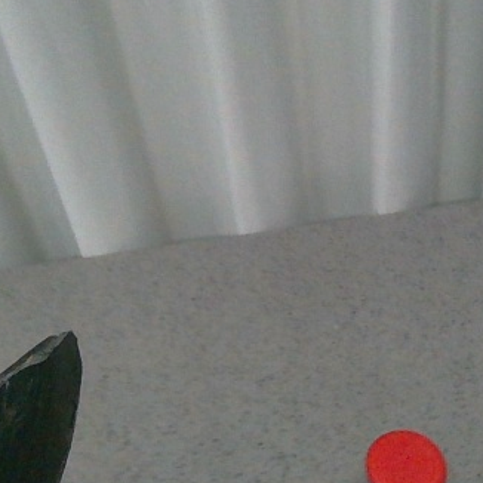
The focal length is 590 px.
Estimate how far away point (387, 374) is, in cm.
42.8
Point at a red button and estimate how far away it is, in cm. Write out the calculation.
Pixel: (403, 461)
Edge pixels: (366, 469), (445, 469)
Apparent size = 445 − 366 = 79 px
True size ≈ 3.7 cm
Distance = focal length × true size / apparent size = 590 × 3.7 / 79 = 27.6 cm
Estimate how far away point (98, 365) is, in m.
0.48
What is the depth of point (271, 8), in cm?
50.0
